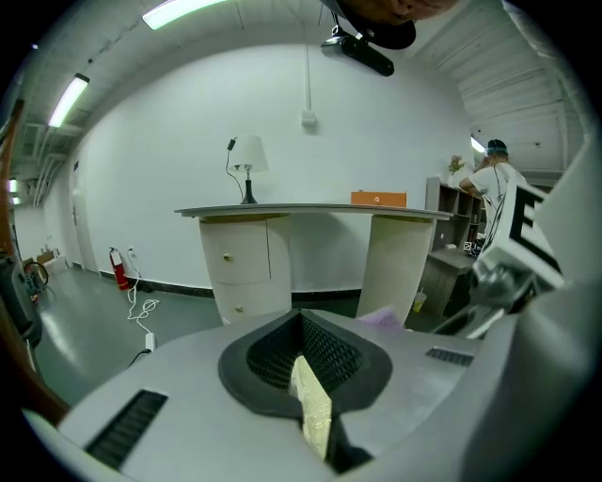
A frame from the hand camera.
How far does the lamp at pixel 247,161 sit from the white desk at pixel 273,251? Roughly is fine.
476 mm

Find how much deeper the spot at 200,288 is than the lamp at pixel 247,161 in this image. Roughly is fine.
428 mm

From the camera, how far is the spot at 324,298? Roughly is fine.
1097 mm

